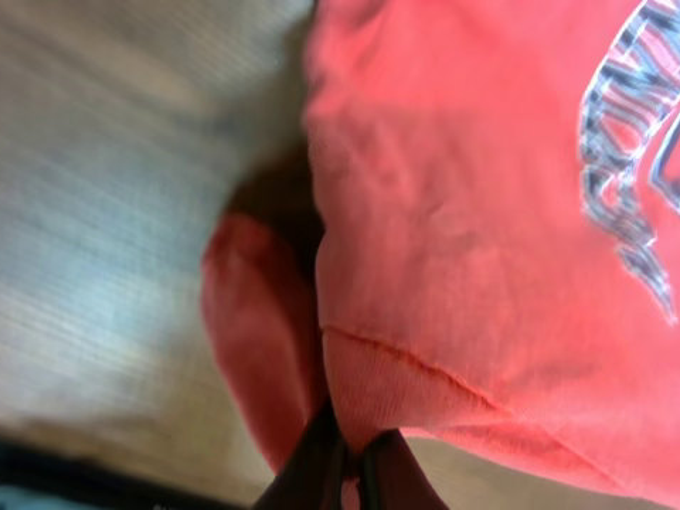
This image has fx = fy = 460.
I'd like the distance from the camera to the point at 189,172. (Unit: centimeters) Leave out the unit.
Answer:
19.5
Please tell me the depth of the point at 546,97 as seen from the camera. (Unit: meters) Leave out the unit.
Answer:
0.200
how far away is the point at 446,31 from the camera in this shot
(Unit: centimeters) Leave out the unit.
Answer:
18.3
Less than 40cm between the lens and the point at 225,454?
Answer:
Yes.
